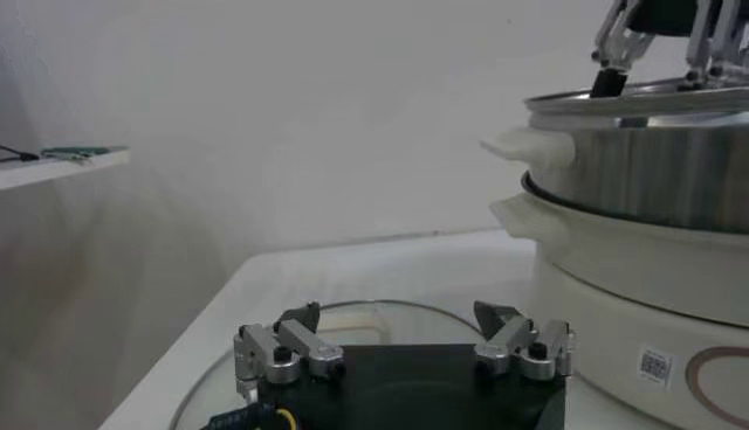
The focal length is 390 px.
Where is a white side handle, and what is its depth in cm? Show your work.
Position in the image: (529, 220)
Edges: (521, 237), (541, 204)
Size in pixels = √((541 − 521)² + (237 − 204)²) = 39 px
Actual size ≈ 3.0 cm
Depth = focal length × actual size / size in pixels = 390 × 3.0 / 39 = 30.0 cm
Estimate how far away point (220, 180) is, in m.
0.68
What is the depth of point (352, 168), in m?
0.66
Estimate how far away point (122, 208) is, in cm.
71.2
